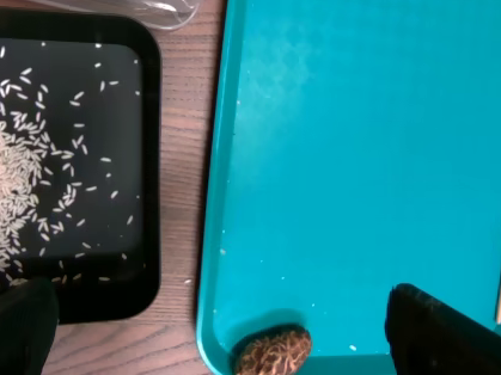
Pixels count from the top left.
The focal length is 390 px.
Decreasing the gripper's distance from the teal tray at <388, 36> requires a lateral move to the right.
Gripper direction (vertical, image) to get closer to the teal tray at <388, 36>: up.
